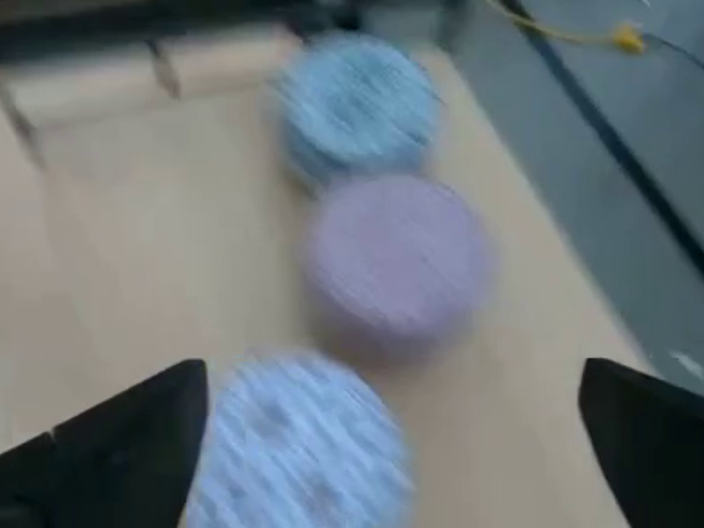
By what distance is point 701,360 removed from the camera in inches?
55.38

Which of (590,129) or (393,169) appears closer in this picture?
(393,169)

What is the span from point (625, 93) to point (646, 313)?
75.4 cm

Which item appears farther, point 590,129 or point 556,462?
point 590,129

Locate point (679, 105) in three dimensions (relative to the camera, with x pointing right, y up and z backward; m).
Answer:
(1.001, 0.483, -1.840)

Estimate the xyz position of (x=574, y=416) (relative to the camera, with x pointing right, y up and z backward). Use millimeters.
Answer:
(80, -55, -212)

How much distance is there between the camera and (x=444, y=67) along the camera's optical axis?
0.286m

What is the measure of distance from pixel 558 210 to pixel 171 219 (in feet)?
4.825

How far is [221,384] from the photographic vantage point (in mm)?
196

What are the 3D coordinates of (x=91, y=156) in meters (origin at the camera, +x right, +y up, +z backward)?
(-0.104, 0.043, -0.232)

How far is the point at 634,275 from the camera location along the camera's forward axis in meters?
1.499

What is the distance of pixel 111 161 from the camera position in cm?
23.2

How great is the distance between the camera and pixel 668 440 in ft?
0.271

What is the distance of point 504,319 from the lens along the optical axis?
226mm

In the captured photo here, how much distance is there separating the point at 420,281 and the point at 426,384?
4.7cm

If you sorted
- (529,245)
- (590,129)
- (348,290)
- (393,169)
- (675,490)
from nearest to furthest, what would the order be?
(675,490) → (348,290) → (393,169) → (529,245) → (590,129)

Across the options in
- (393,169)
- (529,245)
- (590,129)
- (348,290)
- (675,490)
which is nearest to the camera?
(675,490)

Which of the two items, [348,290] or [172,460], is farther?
[348,290]

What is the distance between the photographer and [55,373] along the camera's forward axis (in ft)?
1.082

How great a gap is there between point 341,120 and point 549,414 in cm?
12.8

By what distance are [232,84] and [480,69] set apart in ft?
5.402

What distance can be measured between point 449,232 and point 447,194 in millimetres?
15

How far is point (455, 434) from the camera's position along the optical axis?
0.202 metres
